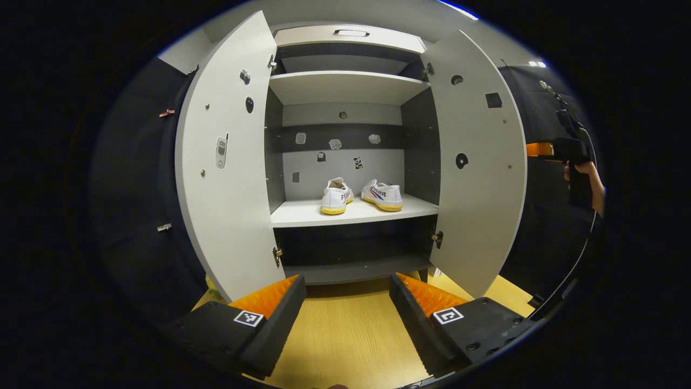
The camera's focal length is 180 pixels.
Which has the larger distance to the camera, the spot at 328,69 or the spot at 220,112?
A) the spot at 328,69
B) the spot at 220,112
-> A
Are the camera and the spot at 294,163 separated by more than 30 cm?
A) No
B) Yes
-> B
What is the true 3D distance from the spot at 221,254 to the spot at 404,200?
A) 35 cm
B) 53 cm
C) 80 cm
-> B
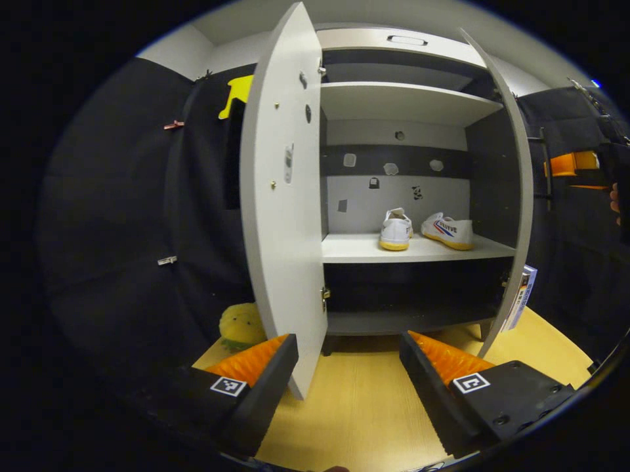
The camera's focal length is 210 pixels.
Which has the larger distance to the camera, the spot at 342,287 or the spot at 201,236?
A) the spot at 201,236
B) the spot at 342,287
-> A
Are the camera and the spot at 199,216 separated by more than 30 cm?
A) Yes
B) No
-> A
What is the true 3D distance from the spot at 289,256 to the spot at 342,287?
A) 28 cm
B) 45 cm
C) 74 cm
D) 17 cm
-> B
